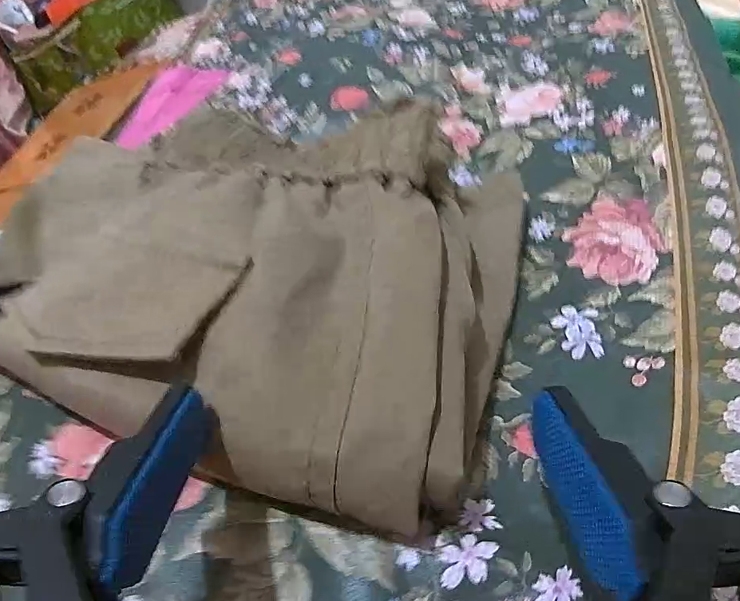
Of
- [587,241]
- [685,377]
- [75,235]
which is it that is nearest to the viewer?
[685,377]

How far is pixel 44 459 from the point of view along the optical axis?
13.4 centimetres

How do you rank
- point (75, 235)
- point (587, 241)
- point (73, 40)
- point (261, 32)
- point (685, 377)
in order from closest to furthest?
point (685, 377), point (75, 235), point (587, 241), point (261, 32), point (73, 40)

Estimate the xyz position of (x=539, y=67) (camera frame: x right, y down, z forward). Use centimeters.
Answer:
(13.8, -18.7, 35.2)

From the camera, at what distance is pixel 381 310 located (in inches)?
5.33

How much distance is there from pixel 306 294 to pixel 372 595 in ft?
0.28

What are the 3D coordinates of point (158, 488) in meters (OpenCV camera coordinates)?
(-0.041, 0.037, 0.085)

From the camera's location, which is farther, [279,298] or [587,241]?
[587,241]

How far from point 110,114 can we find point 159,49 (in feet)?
1.10

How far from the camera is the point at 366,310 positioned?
0.448 ft

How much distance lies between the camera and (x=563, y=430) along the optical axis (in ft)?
0.31

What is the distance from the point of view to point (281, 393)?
0.12 meters

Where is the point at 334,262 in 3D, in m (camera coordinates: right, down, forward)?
(-0.011, -0.011, 0.148)

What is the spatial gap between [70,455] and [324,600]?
0.305ft

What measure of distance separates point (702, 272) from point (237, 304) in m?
0.18

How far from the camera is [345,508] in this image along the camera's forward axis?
0.357ft

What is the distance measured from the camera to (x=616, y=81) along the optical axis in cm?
28.7

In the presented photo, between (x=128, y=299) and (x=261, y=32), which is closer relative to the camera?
(x=128, y=299)

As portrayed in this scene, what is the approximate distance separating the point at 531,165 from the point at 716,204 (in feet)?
0.38

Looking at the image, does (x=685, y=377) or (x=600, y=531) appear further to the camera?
(x=685, y=377)

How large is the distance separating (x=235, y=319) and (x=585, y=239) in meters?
0.16

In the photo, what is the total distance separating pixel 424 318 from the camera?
0.13 metres

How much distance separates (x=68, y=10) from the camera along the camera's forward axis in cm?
118.8
